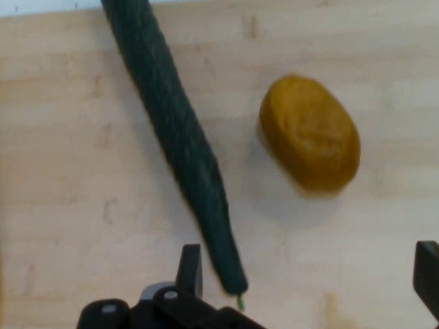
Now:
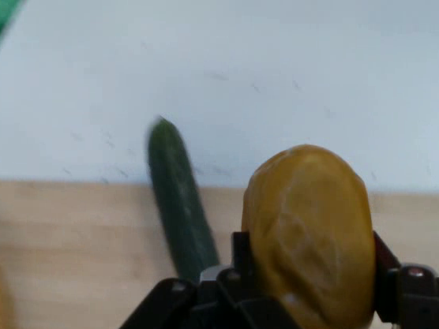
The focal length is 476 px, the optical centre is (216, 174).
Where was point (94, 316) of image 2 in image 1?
[62, 136]
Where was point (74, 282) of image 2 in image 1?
[38, 107]
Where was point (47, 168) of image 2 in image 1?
out of view
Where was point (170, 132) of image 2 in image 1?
out of view
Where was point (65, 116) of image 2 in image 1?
out of view
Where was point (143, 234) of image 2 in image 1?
[100, 57]
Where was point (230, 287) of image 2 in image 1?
on the gripper
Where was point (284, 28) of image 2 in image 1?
out of view
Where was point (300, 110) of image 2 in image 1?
out of view
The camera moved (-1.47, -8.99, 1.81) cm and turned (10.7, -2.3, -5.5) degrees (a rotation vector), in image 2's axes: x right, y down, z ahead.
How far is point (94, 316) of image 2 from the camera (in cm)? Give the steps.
Match in image 1: (62, 136)
Lens distortion: small
Corrected for the turn = (62, 136) rotated by (-10.7, 2.3, 5.5) degrees = (83, 211)
Parallax in y = 211 - 316 = -105 px
Pixels from centre = 211 - 174 = 37 px
Depth = (focal length · move down - pixels from centre · move ahead) / parallax = (476 · (-8.99) - 37 · 1.81) / (-105) = (-4279.24 - 66.97) / (-105) = -4346.21 / (-105) = 41.4 cm
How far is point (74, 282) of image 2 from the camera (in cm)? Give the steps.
Match in image 1: (38, 107)
Lens distortion: small
Corrected for the turn = (38, 107) rotated by (-10.7, 2.3, 5.5) degrees = (64, 181)
Parallax in y = 181 - 282 = -101 px
Pixels from centre = 181 - 174 = 7 px
Depth = (focal length · move down - pixels from centre · move ahead) / parallax = (476 · (-8.99) - 7 · 1.81) / (-101) = (-4279.24 - 12.67) / (-101) = -4291.91 / (-101) = 42.5 cm
